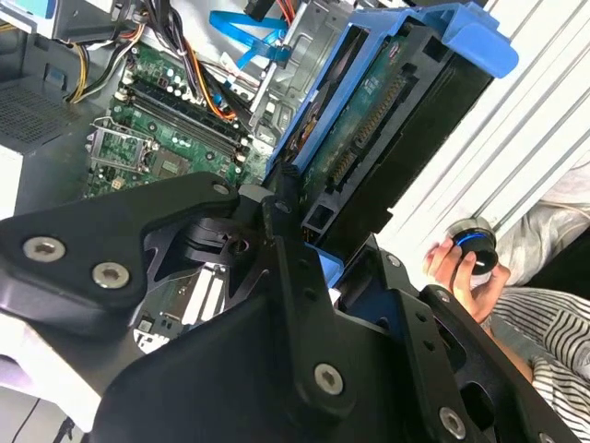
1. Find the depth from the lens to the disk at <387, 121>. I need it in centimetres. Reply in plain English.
Maybe 10.7 cm.
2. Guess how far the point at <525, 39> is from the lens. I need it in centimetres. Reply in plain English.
That's 39.6 cm.
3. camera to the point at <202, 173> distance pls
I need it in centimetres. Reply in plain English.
11.4 cm from the camera.
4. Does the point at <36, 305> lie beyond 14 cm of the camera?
no
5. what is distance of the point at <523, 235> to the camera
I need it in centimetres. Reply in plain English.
75.3 cm or so.
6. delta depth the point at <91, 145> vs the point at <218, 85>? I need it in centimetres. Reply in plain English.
The point at <91, 145> sits 6.2 cm further back.
